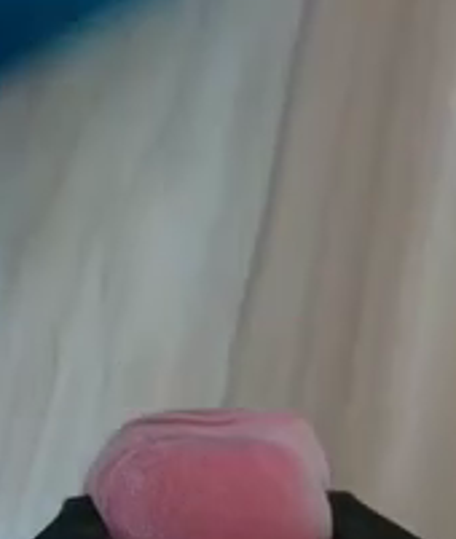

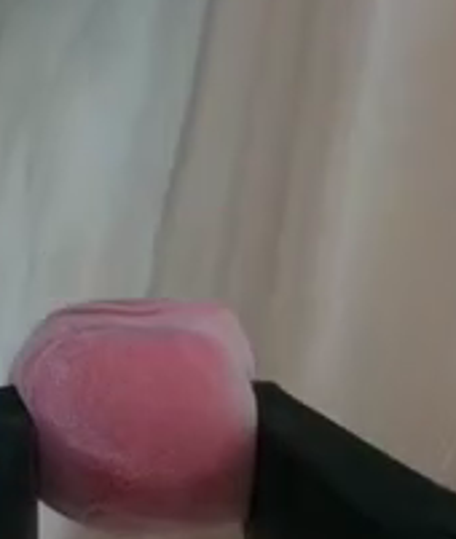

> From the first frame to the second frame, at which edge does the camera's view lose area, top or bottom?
top
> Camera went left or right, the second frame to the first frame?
left
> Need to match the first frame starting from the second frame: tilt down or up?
up
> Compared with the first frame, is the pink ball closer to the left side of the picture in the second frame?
yes
